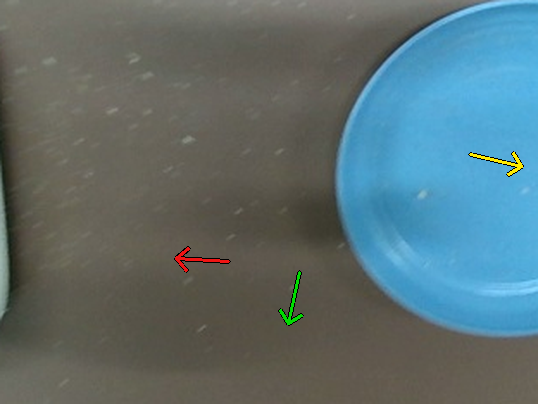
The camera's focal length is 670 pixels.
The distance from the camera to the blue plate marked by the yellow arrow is 370 mm.
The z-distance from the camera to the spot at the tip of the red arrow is 429 mm.
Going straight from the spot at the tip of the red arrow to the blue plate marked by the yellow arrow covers 218 mm.
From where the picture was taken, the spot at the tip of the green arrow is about 438 mm away.
